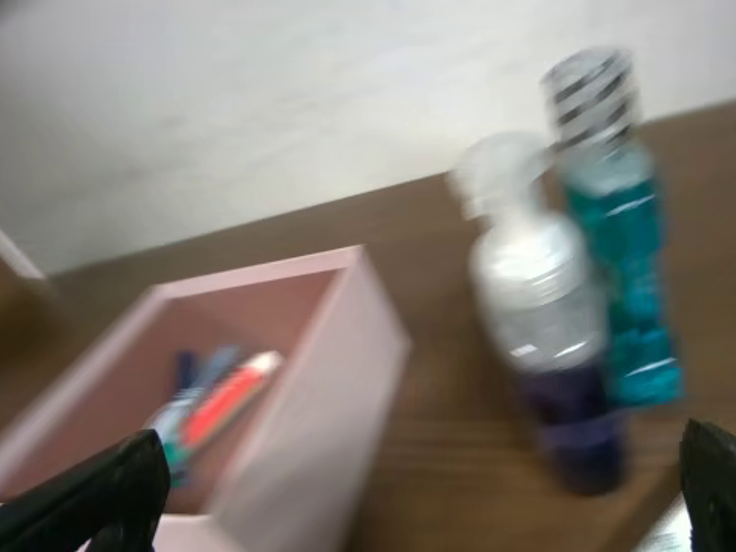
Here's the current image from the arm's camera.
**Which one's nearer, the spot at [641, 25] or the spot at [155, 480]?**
The spot at [155, 480]

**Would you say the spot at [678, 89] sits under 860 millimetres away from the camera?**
Yes

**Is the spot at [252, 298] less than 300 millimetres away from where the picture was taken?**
No

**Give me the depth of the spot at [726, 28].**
447 millimetres

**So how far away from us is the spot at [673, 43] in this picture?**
468 millimetres

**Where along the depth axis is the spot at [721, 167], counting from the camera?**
393 millimetres

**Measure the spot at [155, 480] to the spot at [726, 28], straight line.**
589 millimetres

